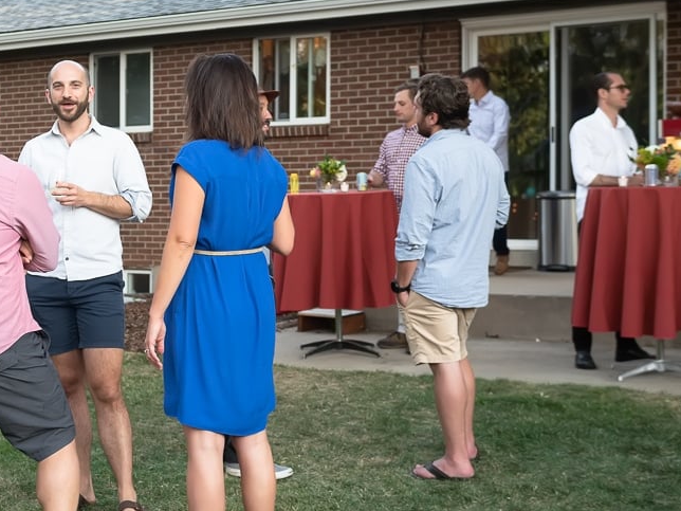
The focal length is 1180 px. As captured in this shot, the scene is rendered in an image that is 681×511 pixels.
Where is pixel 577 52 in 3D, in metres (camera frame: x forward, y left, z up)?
(12.53, -2.49, 2.14)

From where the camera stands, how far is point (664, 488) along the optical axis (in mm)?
5561

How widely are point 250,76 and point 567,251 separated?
28.2ft

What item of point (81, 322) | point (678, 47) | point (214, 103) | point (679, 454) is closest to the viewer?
point (214, 103)

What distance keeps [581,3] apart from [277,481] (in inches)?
307

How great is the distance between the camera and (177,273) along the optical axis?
13.1ft

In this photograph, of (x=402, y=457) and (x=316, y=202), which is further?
(x=316, y=202)

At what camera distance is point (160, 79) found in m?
15.1

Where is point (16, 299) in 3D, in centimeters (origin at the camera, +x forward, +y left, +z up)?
(384, 107, -15)

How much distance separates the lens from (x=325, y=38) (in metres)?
13.9

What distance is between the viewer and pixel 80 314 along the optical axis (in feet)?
16.2

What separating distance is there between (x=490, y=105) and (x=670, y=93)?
1.79m

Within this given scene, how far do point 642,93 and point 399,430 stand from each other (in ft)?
21.5

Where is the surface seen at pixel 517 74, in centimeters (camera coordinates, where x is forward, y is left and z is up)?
(1298, -193, 198)

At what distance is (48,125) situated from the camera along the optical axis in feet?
52.4

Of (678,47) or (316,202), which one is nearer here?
(316,202)

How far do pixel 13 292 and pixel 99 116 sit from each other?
12.5 meters

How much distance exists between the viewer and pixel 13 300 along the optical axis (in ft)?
12.5

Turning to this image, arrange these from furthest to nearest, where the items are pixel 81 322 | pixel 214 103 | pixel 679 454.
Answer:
pixel 679 454 > pixel 81 322 > pixel 214 103

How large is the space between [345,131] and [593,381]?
6.30 m

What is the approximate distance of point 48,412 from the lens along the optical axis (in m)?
3.86

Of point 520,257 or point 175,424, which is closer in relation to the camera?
point 175,424

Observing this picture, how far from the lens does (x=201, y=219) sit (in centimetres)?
399
